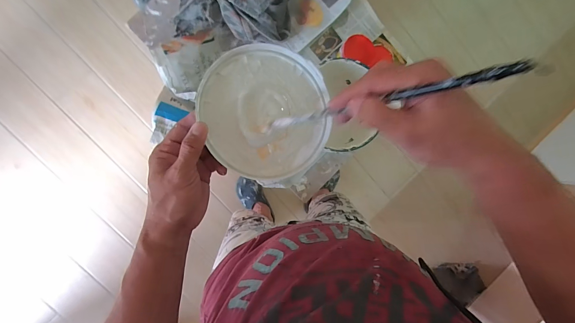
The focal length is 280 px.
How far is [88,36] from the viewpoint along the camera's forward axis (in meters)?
1.088

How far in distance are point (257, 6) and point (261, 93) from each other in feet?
1.117

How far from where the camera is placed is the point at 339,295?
24.3cm

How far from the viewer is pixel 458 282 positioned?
4.540 feet

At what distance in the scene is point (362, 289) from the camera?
0.243 meters

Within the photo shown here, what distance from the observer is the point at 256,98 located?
1.180 feet

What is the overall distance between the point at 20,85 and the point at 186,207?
120.2 cm

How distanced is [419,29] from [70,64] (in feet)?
4.813

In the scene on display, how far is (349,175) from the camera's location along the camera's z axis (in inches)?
53.72

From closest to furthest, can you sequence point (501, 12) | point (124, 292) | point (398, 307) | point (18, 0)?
point (398, 307) → point (124, 292) → point (18, 0) → point (501, 12)

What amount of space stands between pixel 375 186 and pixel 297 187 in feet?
2.487

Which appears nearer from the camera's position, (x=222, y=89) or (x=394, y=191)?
(x=222, y=89)

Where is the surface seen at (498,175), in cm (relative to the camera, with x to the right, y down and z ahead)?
(17.7, 1.2, 23.6)

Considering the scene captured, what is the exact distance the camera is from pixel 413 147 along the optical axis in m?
0.234

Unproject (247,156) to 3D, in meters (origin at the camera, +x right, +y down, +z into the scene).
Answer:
(-0.051, -0.006, 0.364)

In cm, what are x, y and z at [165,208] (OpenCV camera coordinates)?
(-13.6, 5.2, 31.2)

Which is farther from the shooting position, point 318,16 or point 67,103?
point 67,103

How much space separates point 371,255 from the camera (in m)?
0.289

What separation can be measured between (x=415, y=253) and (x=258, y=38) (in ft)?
4.341

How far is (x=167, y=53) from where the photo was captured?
578mm

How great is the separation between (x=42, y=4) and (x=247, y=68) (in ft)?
3.845

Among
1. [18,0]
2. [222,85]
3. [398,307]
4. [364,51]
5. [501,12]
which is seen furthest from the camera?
[501,12]

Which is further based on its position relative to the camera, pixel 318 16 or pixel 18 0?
pixel 18 0
